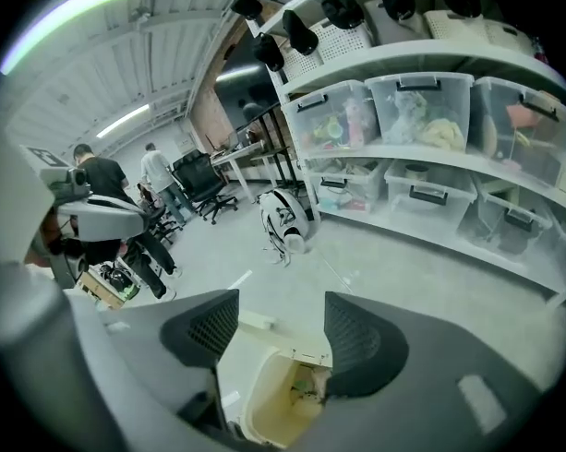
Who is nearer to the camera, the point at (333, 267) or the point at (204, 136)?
The point at (333, 267).

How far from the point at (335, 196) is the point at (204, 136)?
~449.1 centimeters.

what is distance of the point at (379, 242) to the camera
~83.1 centimeters.

